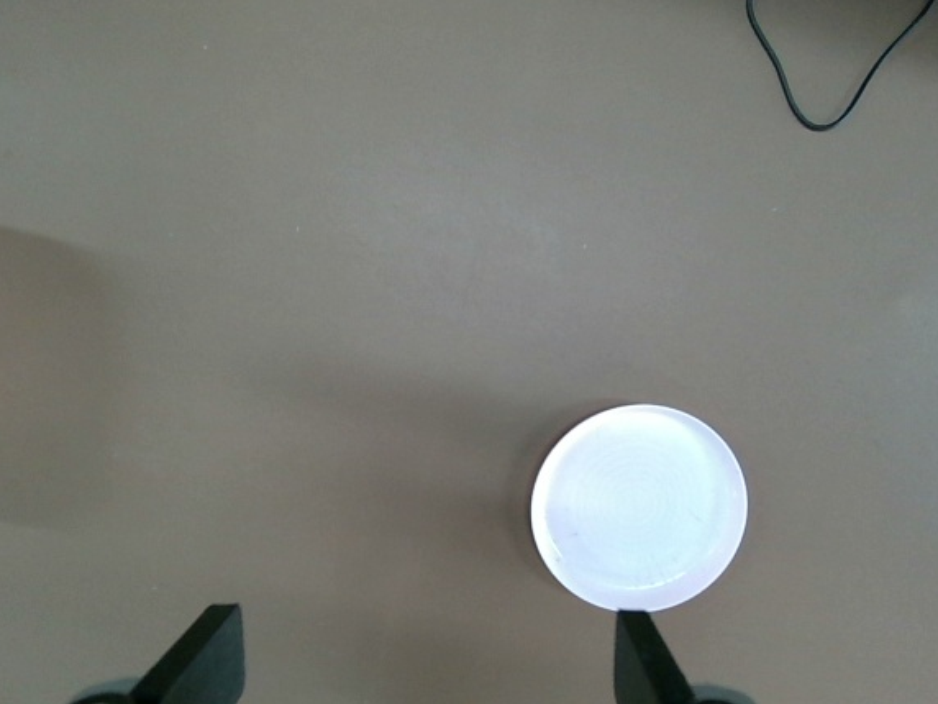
How much left-right adjustment before the fingers are lined up with the pink plate at <640, 507>? 15.8cm right
Along the gripper's forward direction, how far do the fingertips have left to the pink plate at <640, 507>? roughly 38.2cm
